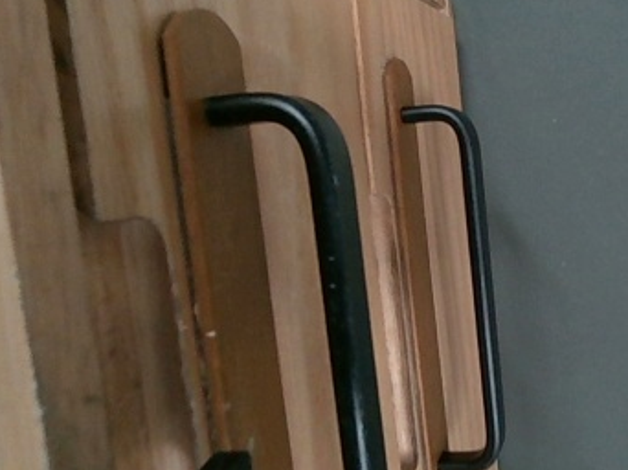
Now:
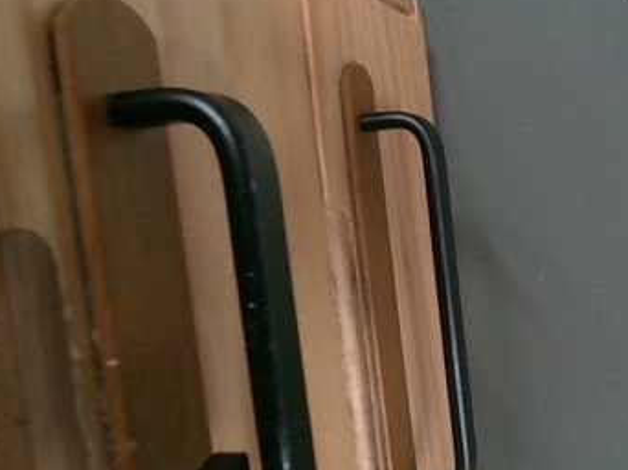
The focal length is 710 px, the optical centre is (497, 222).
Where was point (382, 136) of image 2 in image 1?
[420, 128]
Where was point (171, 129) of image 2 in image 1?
[252, 128]
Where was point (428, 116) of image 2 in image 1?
[459, 107]
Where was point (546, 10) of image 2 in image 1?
[572, 5]
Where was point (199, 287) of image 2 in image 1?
[274, 268]
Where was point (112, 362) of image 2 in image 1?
[211, 333]
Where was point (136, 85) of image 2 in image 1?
[227, 89]
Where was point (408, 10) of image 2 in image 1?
[440, 4]
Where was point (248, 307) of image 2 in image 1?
[330, 287]
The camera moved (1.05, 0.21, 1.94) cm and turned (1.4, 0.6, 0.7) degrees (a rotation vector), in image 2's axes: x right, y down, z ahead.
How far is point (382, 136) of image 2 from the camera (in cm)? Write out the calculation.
Match in image 1: (420, 128)
Lens distortion: small
Without the rotation = (420, 128) rotated by (-1.4, -0.6, -0.7) degrees = (412, 146)
Parallax in x = 412 - 382 = 30 px
Pixels from centre = 412 - 497 = -85 px
Depth = (focal length * move right - pixels from centre * move ahead) / parallax = (710 * 1.05 - (-85) * 1.94) / 30 = (745.5 - (-164.9)) / 30 = 910.4 / 30 = 30.3 cm
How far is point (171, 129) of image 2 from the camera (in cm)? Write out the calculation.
Match in image 1: (252, 128)
Lens distortion: small
Without the rotation = (252, 128) rotated by (-1.4, -0.6, -0.7) degrees = (243, 148)
Parallax in x = 243 - 171 = 72 px
Pixels from centre = 243 - 497 = -254 px
Depth = (focal length * move right - pixels from centre * move ahead) / parallax = (710 * 1.05 - (-254) * 1.94) / 72 = (745.5 - (-492.76)) / 72 = 1238.26 / 72 = 17.2 cm
